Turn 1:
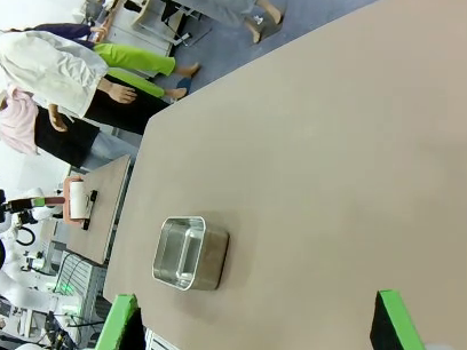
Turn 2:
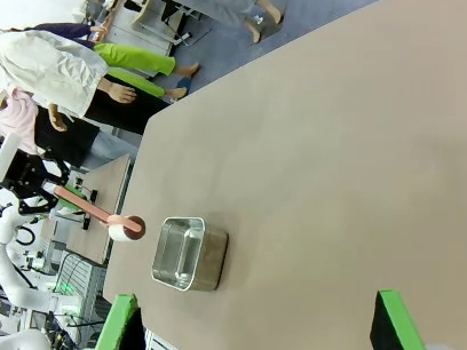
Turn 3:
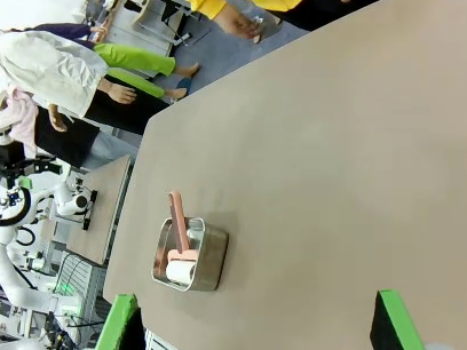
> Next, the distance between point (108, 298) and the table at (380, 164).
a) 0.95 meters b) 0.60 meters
a
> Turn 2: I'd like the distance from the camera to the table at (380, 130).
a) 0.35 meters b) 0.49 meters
b
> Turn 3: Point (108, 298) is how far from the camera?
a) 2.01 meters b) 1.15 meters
b
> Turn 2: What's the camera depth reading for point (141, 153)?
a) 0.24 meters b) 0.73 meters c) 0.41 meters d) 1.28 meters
d
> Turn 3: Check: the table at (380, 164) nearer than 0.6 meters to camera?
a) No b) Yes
b
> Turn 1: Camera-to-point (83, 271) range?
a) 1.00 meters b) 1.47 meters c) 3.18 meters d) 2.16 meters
d
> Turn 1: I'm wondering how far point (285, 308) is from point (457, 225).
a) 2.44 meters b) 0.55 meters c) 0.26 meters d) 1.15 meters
c
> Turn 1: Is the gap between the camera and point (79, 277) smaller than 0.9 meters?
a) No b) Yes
a
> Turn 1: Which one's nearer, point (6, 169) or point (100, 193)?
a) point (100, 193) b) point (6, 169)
a
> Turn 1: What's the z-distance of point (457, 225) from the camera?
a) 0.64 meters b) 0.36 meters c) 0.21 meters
b
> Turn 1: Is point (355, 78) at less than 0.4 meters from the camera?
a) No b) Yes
a
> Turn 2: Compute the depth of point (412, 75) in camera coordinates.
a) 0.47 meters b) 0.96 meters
a
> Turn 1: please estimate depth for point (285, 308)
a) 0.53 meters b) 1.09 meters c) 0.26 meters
a
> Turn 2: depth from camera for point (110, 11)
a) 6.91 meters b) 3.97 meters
b
